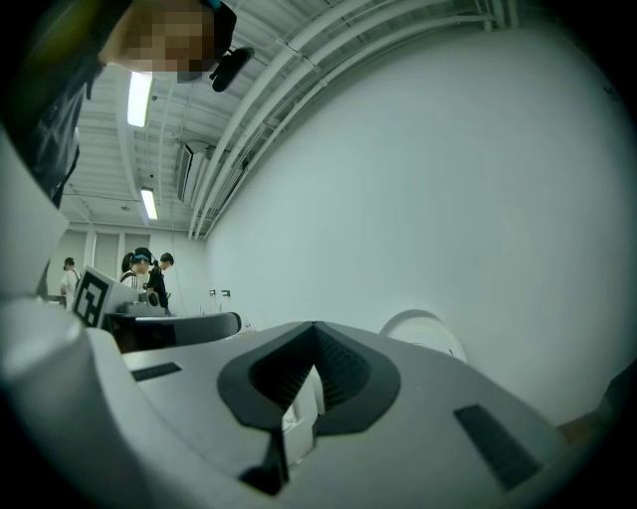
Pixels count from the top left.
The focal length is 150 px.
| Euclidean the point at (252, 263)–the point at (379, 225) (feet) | 4 |
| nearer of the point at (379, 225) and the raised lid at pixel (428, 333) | raised lid at pixel (428, 333) |
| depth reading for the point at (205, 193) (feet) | 6 |
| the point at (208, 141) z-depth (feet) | 4 |
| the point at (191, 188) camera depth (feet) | 6 |
